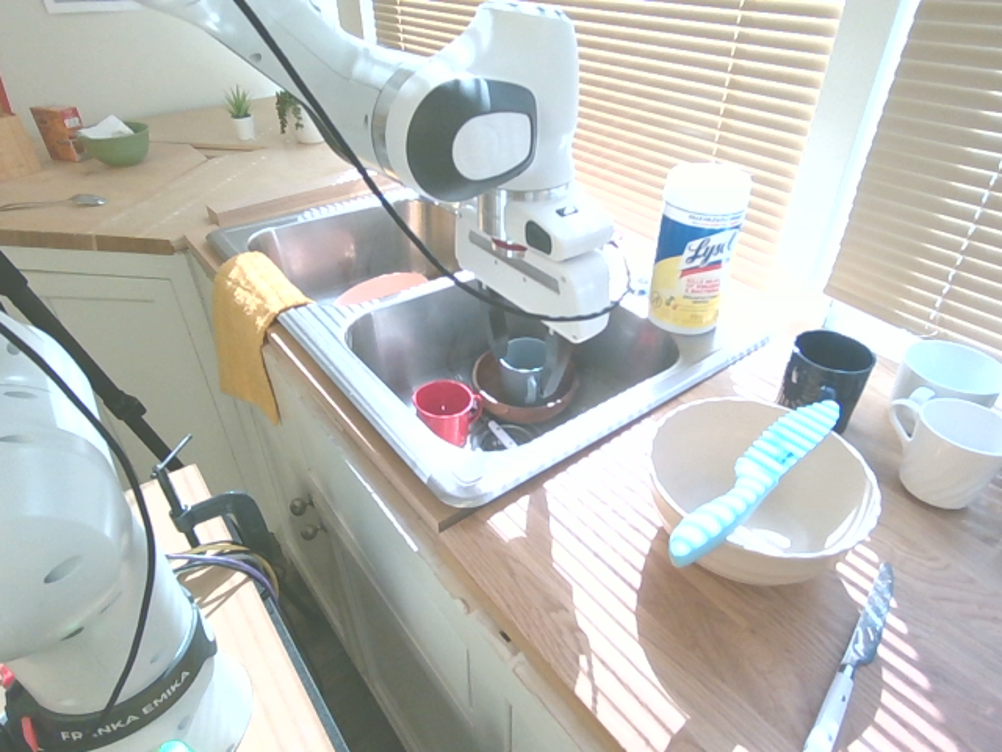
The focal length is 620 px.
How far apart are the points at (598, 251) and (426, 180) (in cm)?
16.4
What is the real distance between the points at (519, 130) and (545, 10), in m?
0.09
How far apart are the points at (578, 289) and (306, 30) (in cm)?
27.6
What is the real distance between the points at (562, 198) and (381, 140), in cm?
16.0
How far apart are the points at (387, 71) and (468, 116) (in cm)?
8.2
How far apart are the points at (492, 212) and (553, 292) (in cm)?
8.7
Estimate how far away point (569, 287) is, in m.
0.51
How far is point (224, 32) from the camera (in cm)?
39.9
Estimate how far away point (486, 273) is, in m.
0.62
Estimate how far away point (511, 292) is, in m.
0.60
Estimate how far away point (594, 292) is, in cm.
51.9
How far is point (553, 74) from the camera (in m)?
0.46
